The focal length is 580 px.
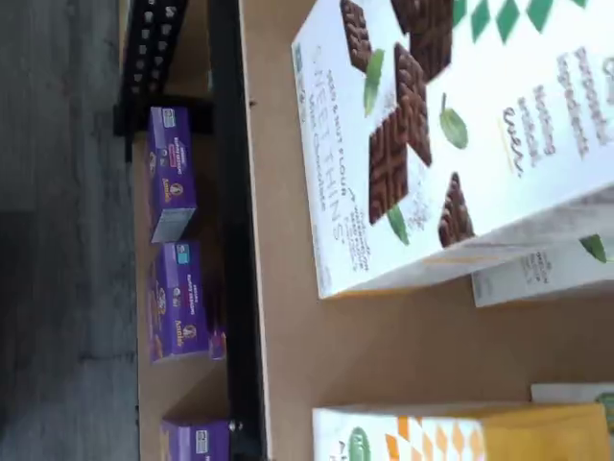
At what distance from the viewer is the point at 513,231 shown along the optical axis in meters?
0.172

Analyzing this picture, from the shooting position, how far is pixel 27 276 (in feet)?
3.018

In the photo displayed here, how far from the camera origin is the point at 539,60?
0.481 ft

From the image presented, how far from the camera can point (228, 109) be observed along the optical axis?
13.36 inches

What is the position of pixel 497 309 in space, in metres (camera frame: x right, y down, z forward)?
(0.104, 0.039, 0.330)

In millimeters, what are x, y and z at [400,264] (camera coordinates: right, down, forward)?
(32, 9, 215)

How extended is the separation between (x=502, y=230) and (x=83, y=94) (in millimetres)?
1005

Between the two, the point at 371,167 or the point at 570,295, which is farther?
the point at 570,295

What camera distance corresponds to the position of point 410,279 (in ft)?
0.833

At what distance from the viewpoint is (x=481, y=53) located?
167 millimetres

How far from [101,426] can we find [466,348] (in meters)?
0.756

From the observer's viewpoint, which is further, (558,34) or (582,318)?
(582,318)

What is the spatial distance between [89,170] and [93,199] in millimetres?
52

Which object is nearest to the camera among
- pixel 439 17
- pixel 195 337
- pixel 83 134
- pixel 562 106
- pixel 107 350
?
pixel 562 106

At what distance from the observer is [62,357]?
2.985 feet

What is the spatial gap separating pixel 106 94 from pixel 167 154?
14.47 inches

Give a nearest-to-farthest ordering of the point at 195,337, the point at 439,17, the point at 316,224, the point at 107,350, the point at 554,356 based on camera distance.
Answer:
the point at 439,17 < the point at 316,224 < the point at 554,356 < the point at 195,337 < the point at 107,350

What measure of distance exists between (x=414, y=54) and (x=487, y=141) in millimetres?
51

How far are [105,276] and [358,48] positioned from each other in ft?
2.695

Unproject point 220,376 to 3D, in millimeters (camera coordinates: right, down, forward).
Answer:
(-151, 214, 919)

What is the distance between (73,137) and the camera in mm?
999

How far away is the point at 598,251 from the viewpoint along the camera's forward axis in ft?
0.812

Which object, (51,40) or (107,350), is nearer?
(107,350)
